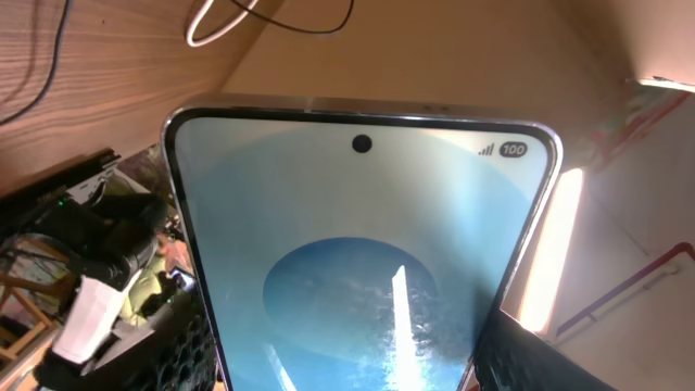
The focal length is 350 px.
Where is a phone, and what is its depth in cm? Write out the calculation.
Location: (361, 206)
Edges: (189, 243), (526, 243)
Size in the image = 526 - 189 = 337 px
True size: about 7.1 cm
Depth = focal length * true size / size in the image = 350 * 7.1 / 337 = 7.4 cm
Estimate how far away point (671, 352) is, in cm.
221.1
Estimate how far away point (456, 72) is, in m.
0.851
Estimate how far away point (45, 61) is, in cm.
30.8
